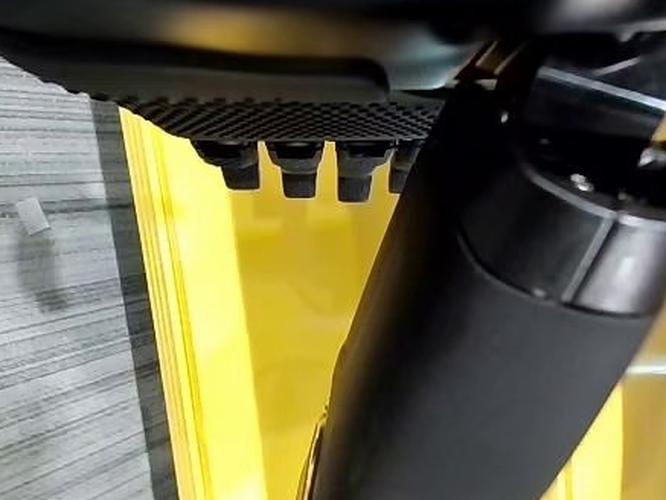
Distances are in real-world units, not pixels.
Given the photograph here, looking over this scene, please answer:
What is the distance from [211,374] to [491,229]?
0.522m

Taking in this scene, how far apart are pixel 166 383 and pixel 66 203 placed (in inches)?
10.82

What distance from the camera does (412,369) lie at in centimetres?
7.2

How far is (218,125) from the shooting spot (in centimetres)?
9.5

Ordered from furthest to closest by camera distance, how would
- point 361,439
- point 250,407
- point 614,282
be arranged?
point 250,407 → point 361,439 → point 614,282

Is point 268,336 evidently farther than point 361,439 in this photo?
Yes

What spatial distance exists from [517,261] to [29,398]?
2.274ft

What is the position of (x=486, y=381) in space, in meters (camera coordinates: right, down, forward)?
(0.023, 0.020, 0.070)

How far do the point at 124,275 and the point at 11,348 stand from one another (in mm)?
157

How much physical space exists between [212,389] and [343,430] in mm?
491

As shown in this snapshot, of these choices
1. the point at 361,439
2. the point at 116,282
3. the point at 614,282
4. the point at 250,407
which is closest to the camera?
the point at 614,282

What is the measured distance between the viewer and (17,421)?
0.583m

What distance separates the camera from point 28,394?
590 mm

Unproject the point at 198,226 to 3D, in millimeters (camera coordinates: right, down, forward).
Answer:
(-148, -25, 513)

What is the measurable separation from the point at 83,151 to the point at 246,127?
620 mm

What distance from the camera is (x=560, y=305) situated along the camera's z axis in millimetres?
62

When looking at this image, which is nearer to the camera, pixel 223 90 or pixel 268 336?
pixel 223 90

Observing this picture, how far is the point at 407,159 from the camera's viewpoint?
14.5cm

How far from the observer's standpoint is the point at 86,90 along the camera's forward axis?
7.0 cm

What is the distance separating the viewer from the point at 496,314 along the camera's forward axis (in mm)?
64

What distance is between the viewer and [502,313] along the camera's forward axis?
64 millimetres

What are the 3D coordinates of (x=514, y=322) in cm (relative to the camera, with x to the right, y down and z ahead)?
(2.5, 1.0, 6.4)
